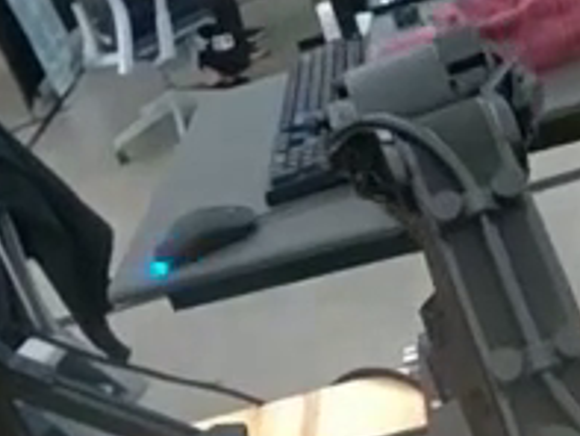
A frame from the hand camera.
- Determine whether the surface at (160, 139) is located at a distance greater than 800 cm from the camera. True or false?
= false
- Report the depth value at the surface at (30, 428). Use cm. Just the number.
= 70.5
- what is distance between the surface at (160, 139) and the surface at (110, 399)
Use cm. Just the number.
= 361.3
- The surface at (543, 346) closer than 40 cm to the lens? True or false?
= true
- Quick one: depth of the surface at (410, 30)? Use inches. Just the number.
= 49.2
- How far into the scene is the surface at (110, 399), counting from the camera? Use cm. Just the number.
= 71.4
